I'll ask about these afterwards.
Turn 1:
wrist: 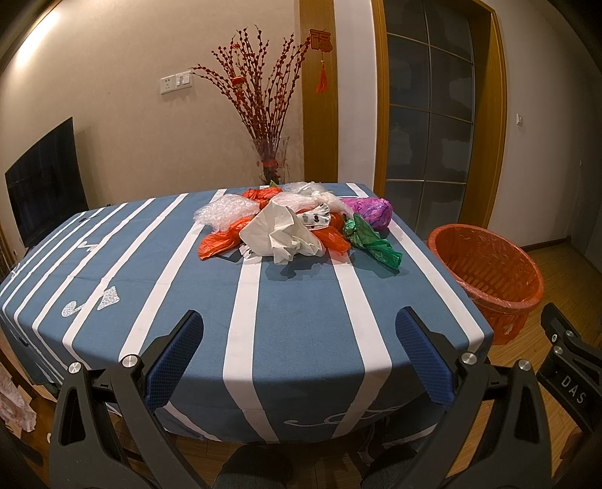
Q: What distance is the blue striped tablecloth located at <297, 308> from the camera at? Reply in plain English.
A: Approximately 26.1 centimeters.
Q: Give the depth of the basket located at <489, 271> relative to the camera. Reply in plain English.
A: It's about 44.1 centimeters away.
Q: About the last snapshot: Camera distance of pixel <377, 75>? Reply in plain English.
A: Around 84.6 centimeters.
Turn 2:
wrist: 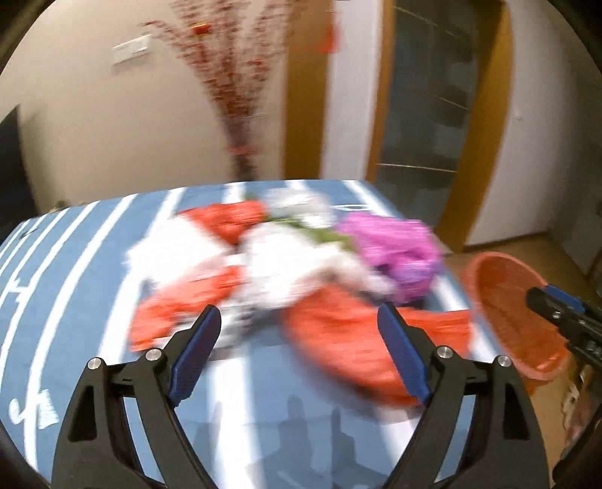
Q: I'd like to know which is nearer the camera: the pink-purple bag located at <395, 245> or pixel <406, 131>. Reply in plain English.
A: The nearer one is the pink-purple bag located at <395, 245>.
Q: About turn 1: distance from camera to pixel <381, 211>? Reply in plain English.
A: Around 36.6 centimeters.
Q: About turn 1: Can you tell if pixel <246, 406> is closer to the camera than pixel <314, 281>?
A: Yes.
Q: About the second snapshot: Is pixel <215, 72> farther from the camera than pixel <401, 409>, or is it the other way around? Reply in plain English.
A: Pixel <215, 72> is the more distant one.
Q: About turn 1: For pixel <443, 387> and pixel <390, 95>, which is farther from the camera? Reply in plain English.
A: Looks like pixel <390, 95>.
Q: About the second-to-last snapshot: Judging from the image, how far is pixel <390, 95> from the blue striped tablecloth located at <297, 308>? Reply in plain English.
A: Roughly 145.7 centimeters in a straight line.
